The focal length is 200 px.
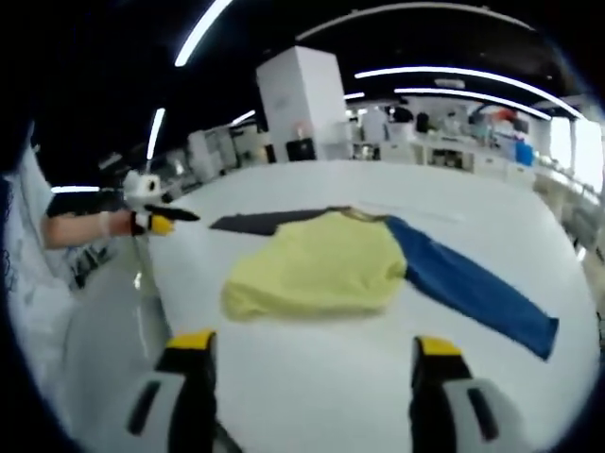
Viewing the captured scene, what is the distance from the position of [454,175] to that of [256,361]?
91.5 centimetres

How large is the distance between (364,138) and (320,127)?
0.731m

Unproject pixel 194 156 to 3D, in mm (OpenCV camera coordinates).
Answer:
(-3305, -2502, 4506)

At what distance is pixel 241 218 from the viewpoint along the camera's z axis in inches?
25.25

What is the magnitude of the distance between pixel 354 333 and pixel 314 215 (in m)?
0.363

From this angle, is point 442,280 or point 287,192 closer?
point 442,280

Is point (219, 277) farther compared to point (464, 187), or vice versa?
point (464, 187)

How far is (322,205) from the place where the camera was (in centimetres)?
58.5

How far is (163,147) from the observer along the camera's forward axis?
3822 millimetres

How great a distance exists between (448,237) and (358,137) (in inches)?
103.69

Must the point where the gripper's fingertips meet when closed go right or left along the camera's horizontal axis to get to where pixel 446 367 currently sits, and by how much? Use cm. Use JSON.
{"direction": "right", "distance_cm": 5.1}

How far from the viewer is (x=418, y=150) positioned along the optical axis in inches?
87.68

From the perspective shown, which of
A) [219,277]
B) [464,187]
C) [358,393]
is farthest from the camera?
[464,187]

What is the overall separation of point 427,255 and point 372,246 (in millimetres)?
107

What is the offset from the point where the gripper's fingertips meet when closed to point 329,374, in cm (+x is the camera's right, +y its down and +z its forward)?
(1.0, 9.5, 6.6)

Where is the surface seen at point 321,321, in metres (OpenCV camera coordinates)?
(0.015, 0.107, 0.260)

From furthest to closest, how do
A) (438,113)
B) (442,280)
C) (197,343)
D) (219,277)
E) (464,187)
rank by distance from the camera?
1. (438,113)
2. (464,187)
3. (219,277)
4. (442,280)
5. (197,343)

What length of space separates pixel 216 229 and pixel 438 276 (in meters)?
0.632

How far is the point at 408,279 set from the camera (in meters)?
0.285

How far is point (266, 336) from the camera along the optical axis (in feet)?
0.832

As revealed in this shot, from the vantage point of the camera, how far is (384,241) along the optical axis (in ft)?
1.223

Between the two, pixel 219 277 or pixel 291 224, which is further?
pixel 291 224

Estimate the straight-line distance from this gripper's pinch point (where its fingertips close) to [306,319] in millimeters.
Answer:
150

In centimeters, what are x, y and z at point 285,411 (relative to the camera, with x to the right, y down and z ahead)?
(-2.8, 18.4, 16.0)

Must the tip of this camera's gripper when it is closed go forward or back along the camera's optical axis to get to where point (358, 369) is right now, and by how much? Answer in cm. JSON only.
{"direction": "forward", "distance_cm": 6.3}

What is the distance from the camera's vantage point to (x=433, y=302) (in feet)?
0.780

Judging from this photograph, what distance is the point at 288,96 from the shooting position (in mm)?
2448
